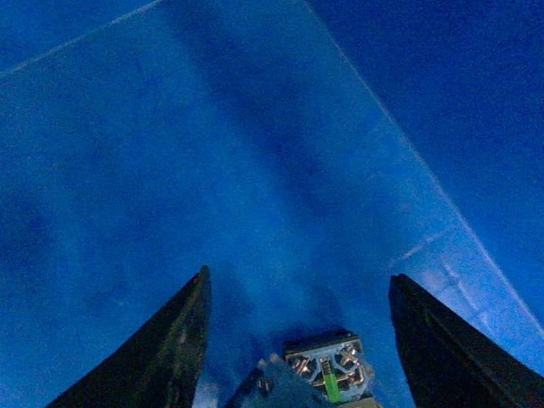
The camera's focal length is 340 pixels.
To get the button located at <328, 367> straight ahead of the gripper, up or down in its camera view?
Down
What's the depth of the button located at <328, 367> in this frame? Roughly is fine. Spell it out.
Six inches
